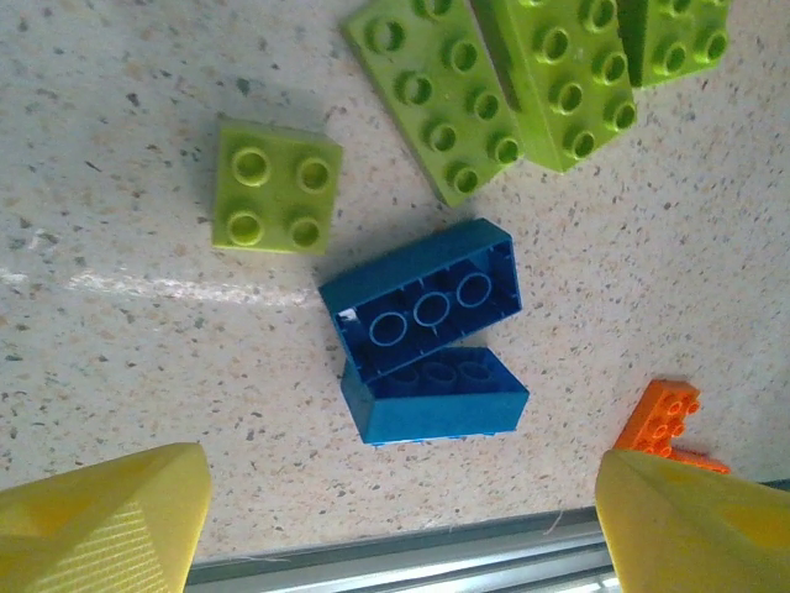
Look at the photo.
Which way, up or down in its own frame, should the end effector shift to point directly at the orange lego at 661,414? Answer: Down.
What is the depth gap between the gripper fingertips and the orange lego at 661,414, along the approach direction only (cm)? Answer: ~14.1 centimetres.
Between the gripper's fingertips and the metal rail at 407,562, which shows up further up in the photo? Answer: The gripper's fingertips.
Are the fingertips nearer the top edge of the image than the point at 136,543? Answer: Yes.
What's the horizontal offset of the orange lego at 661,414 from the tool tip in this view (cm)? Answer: Right: 14.4 centimetres.
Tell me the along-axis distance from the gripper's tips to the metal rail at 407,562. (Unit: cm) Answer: ~10.2 centimetres.
